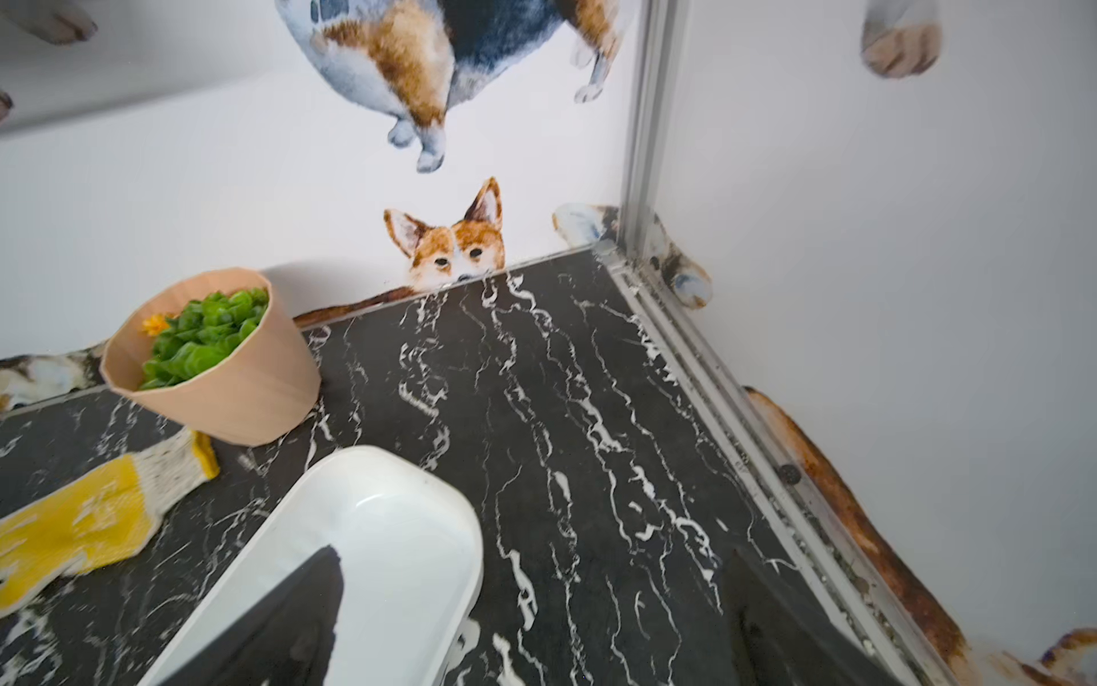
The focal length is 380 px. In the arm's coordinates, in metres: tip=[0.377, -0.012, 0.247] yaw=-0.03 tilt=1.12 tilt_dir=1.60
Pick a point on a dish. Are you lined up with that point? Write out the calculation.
Dish: pixel (368, 517)
Where the gripper would land if lowered straight down: (568, 630)
Gap right in the picture ~ -0.174 m
Gap up in the picture ~ 0.077 m
Picture right, in the arm's axes = (cos(yaw), sin(yaw)) = (cos(-0.03), sin(-0.03)) = (1.000, -0.030)
Picture up, in the arm's axes = (-sin(yaw), cos(yaw)) = (0.030, 1.000)
Move = gap right * picture right + gap up * picture up = -0.174 * (1.000, -0.030) + 0.077 * (0.030, 1.000) = (-0.172, 0.082) m
Target = tip + move = (0.377, -0.012) + (-0.172, 0.082) = (0.205, 0.070) m
Length of the move = sqrt((-0.172)**2 + 0.082**2) = 0.191 m
Lined up (within 0.02 m)? 0.191 >= 0.02, so no
